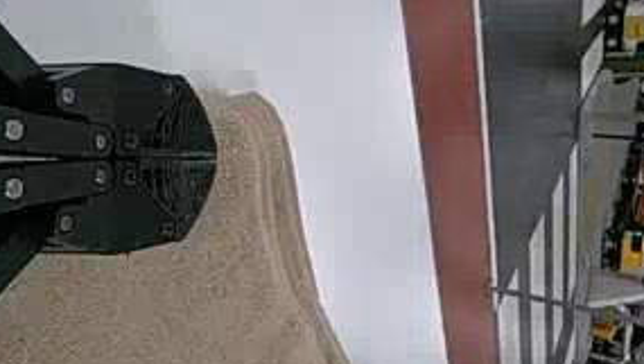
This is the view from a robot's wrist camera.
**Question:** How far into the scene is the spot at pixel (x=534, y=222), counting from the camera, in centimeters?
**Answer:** 444.1

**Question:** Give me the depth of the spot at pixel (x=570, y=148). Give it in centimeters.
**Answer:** 569.1

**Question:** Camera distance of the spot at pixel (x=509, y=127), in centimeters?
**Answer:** 354.8

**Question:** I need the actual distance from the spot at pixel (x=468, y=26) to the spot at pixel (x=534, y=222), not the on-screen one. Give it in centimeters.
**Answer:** 246.6

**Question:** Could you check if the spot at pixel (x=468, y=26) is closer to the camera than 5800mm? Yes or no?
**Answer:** yes

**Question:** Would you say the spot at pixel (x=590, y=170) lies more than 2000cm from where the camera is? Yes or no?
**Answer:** no

